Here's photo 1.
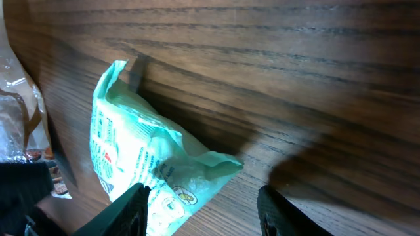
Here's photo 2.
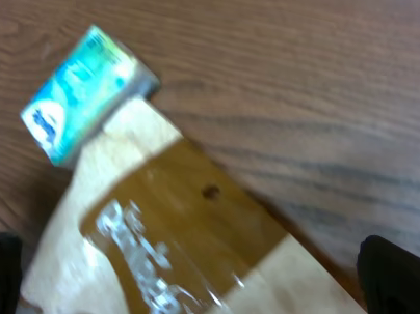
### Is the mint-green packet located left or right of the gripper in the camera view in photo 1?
Left

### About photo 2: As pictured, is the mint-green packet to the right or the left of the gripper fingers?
Left

